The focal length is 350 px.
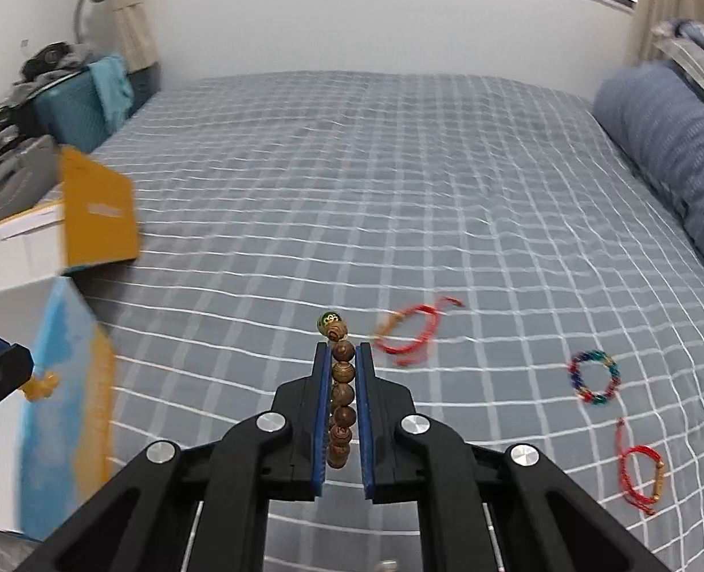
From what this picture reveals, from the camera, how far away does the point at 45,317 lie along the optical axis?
206 mm

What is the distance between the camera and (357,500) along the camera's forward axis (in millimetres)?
232

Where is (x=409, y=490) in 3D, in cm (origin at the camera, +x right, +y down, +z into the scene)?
(1.2, 4.3, 6.4)

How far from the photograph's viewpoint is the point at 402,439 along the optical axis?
7.2 cm

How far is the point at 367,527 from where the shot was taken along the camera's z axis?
0.712 feet

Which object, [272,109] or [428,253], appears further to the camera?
[272,109]

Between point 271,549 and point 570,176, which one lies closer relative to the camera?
point 271,549

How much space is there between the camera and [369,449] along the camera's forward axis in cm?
7.3

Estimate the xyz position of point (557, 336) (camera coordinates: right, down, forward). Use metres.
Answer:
(0.222, 0.057, 0.333)

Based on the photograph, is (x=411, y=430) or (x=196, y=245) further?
(x=196, y=245)

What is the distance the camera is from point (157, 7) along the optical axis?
0.801 m

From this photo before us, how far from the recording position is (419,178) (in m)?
0.589

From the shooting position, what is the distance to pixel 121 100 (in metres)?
0.839

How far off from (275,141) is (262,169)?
0.129 m

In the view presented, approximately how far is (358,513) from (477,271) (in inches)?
12.01

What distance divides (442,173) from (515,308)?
334mm

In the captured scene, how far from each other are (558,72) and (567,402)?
42.61 inches
